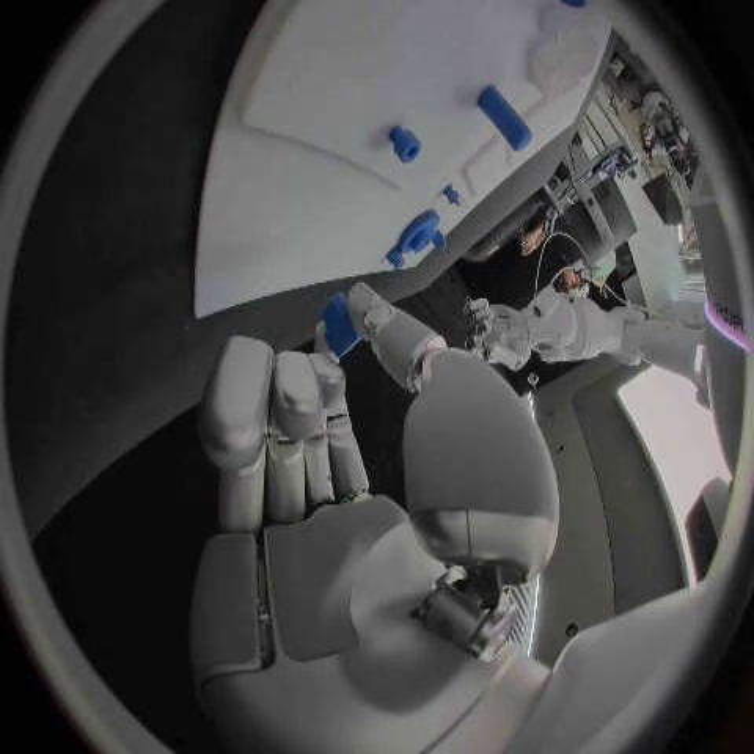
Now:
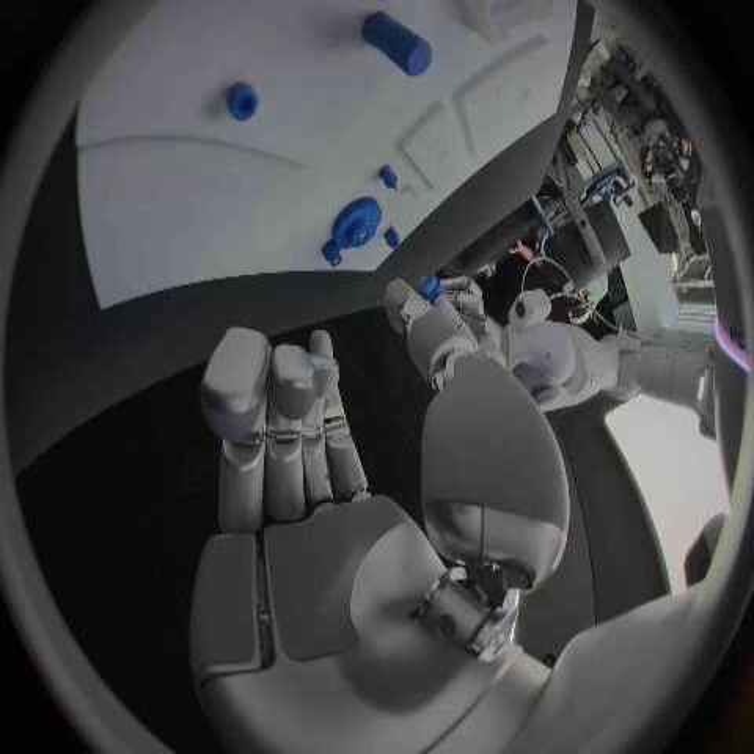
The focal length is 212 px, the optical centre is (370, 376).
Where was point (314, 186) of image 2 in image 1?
[399, 204]
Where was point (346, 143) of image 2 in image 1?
[431, 170]
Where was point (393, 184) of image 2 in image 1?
[454, 200]
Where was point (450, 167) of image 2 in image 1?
[492, 179]
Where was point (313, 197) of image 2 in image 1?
[395, 212]
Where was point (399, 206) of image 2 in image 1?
[448, 213]
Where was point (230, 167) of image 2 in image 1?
[349, 186]
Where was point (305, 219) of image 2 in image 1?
[384, 230]
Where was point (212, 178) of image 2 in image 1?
[333, 195]
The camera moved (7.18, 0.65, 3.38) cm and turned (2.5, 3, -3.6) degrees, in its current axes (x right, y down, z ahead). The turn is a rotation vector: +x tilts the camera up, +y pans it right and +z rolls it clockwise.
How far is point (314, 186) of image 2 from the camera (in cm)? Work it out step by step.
Match in image 1: (399, 204)
Lens distortion: too large to triangulate
Depth ≈ 14.6 cm
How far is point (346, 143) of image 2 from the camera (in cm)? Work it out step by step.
Match in image 1: (431, 170)
Lens distortion: too large to triangulate
Depth ≈ 12.2 cm
